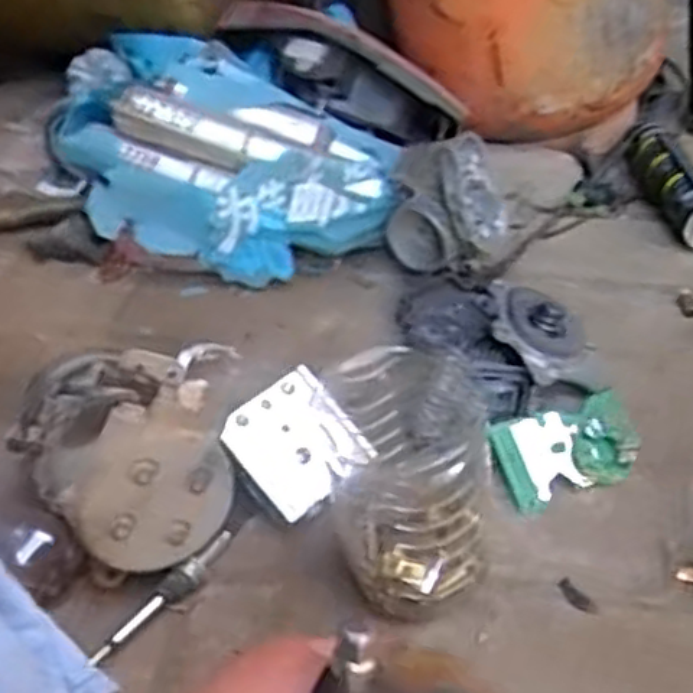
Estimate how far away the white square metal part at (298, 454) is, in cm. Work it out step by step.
Opposite edges: (254, 395), (333, 492)
Real size ≈ 9.1 cm
Size in pixels = √((333 − 254)² + (492 − 395)²) = 125 px
Focal length ≈ 930 px
Distance from the camera = focal length × real size / size in pixels = 930 × 9.1 / 125 = 67.7 cm
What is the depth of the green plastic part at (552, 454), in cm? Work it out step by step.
Opposite edges: (500, 474), (632, 426)
Real size ≈ 10.4 cm
Size in pixels = √((632 − 500)² + (474 − 426)²) = 140 px
Distance from the camera = focal length × real size / size in pixels = 930 × 10.4 / 140 = 69.1 cm
